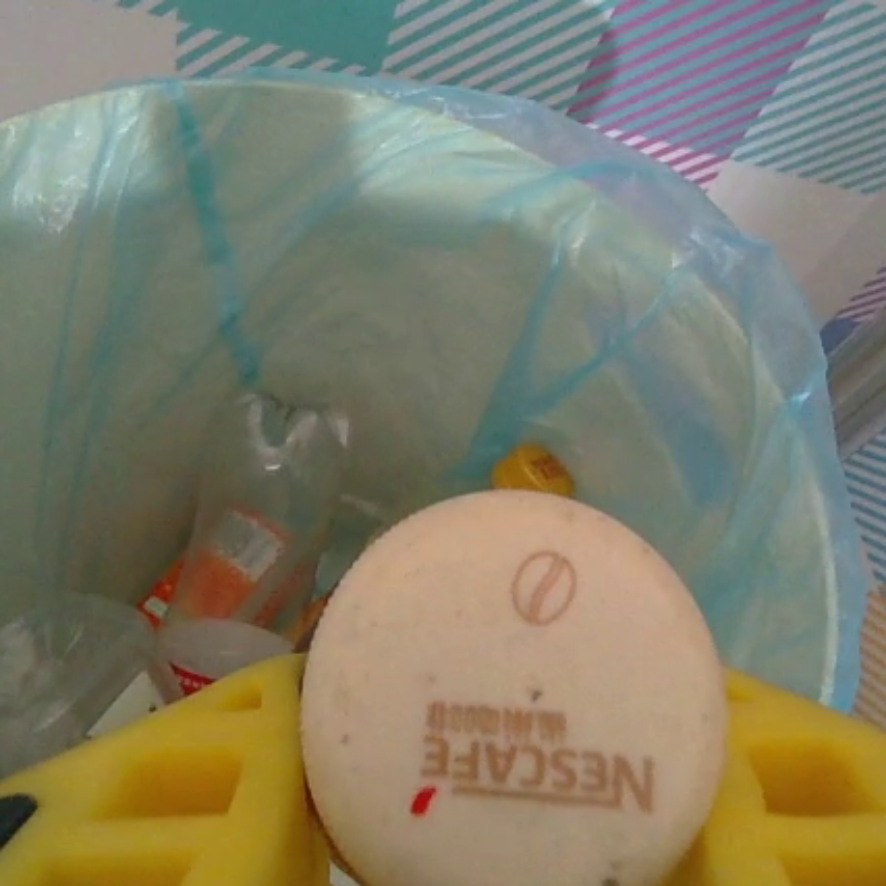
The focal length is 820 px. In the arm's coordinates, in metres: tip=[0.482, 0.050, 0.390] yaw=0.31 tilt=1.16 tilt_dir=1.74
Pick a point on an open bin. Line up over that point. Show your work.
Open bin: pixel (785, 416)
Where the gripper would land: (480, 704)
Gap right in the picture ≈ 0.115 m
Gap up in the picture ≈ 0.113 m
Picture right, in the arm's axes = (cos(yaw), sin(yaw)) = (cos(0.31), sin(0.31)) = (0.952, 0.305)
Picture up, in the arm's axes = (-sin(yaw), cos(yaw)) = (-0.305, 0.952)
Move = gap right × picture right + gap up × picture up = 0.115 × (0.952, 0.305) + 0.113 × (-0.305, 0.952) = (0.075, 0.143) m
Goal = tip + move = (0.482, 0.050) + (0.075, 0.143) = (0.557, 0.193) m
Distance to move = √(0.075² + 0.143²) = 0.161 m
Already lined up (within 0.02 m)? 0.161 ≥ 0.02, so no
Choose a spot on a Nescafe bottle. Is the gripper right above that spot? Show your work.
Nescafe bottle: pixel (515, 696)
Where the gripper would land: (480, 704)
Gap right in the picture ≈ -0.007 m (as if seen from straight overhead; perspective puts the point's pixel right of the landing spot)
Gap up in the picture ≈ -0.010 m
Picture right, in the arm's axes = (cos(yaw), sin(yaw)) = (cos(0.31), sin(0.31)) = (0.952, 0.305)
Picture up, in the arm's axes = (-sin(yaw), cos(yaw)) = (-0.305, 0.952)
Move = gap right × picture right + gap up × picture up = -0.007 × (0.952, 0.305) + (-0.010) × (-0.305, 0.952) = (-0.004, -0.012) m
Goal = tip + move = (0.482, 0.050) + (-0.004, -0.012) = (0.478, 0.038) m
Distance to move = √((-0.004)² + (-0.012)²) = 0.013 m
Lined up (within 0.02 m)? 0.013 < 0.02, so yes
